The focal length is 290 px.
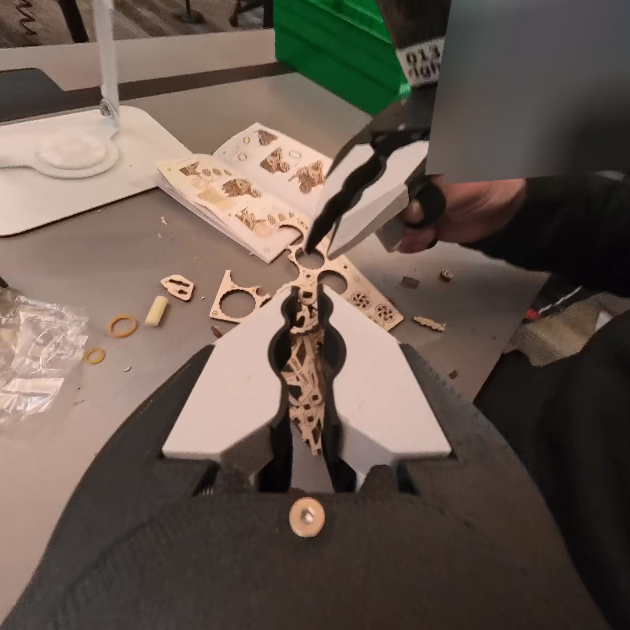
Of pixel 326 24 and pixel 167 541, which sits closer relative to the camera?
pixel 167 541

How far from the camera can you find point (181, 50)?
1.686ft

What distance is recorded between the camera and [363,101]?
0.519m

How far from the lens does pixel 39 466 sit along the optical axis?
0.174 m

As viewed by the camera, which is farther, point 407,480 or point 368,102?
point 368,102

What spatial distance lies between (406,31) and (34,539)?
0.383 metres

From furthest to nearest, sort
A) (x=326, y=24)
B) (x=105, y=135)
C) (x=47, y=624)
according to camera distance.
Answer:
1. (x=326, y=24)
2. (x=105, y=135)
3. (x=47, y=624)

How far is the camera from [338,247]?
0.183 meters

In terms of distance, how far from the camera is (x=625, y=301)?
1531 mm

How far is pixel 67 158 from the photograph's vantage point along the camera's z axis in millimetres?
303

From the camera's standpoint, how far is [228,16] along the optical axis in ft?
8.205

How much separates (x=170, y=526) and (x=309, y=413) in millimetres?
146

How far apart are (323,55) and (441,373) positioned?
1.891 feet

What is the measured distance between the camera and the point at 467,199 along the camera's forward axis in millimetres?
225

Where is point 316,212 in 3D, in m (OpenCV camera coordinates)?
(0.001, -0.071, 0.201)

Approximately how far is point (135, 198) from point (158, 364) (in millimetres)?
199

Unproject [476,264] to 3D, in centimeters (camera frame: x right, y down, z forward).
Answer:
(20.2, -6.2, 36.3)

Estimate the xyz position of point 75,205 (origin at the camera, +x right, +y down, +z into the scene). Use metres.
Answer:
(-0.238, -0.108, 0.282)

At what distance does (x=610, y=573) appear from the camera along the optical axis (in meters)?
0.131

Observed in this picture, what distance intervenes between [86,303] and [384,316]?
26.5cm

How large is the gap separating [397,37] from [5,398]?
0.352m

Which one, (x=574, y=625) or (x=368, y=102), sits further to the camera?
(x=368, y=102)

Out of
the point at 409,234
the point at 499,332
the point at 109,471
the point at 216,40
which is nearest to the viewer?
the point at 109,471
